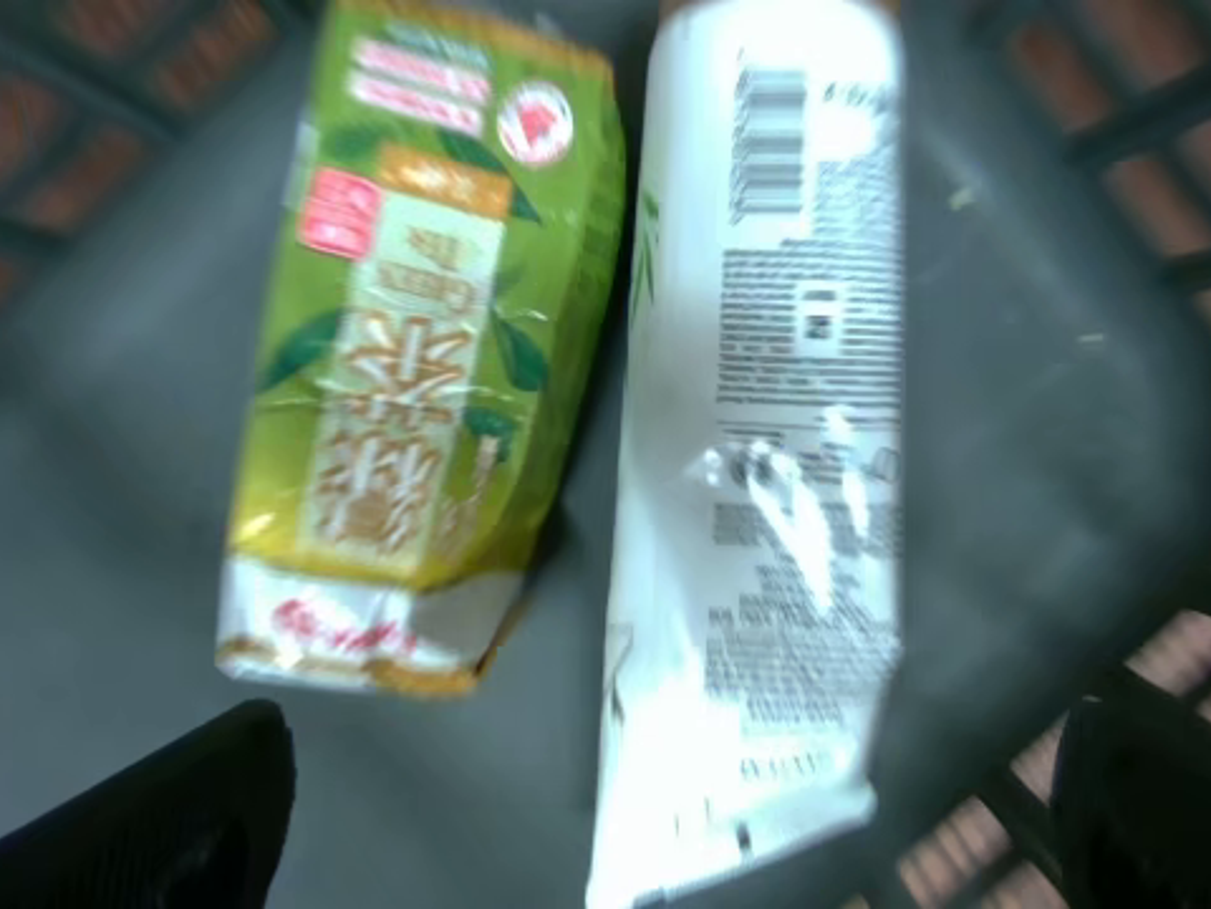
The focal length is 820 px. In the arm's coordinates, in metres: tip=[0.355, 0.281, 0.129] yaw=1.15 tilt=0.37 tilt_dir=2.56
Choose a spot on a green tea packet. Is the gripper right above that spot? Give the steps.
Green tea packet: pixel (420, 354)
Going straight down, the gripper lands at: (630, 554)
Error right in the image ≈ -0.041 m
Error up in the image ≈ 0.047 m
Image right, in the arm's axes = (cos(yaw), sin(yaw)) = (cos(1.15), sin(1.15)) = (0.408, 0.913)
Image up, in the arm's axes = (-sin(yaw), cos(yaw)) = (-0.913, 0.408)
Move = error right · image right + error up · image up = -0.041 · (0.408, 0.913) + 0.047 · (-0.913, 0.408) = (-0.060, -0.018) m
New position = tip + move = (0.355, 0.281) + (-0.060, -0.018) = (0.295, 0.263) m
Length of the move = √((-0.060)² + (-0.018)²) = 0.063 m
Lined up (within 0.02 m)? 0.063 ≥ 0.02, so no
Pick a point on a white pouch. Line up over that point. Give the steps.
White pouch: pixel (773, 433)
Going straight down, the gripper lands at: (630, 554)
Error right in the image ≈ 0.027 m
Error up in the image ≈ 0.033 m
Image right, in the arm's axes = (cos(yaw), sin(yaw)) = (cos(1.15), sin(1.15)) = (0.408, 0.913)
Image up, in the arm's axes = (-sin(yaw), cos(yaw)) = (-0.913, 0.408)
Move = error right · image right + error up · image up = 0.027 · (0.408, 0.913) + 0.033 · (-0.913, 0.408) = (-0.019, 0.038) m
New position = tip + move = (0.355, 0.281) + (-0.019, 0.038) = (0.336, 0.319) m
Length of the move = √((-0.019)² + 0.038²) = 0.042 m
Lined up before the move (within 0.02 m)? 0.042 ≥ 0.02, so no
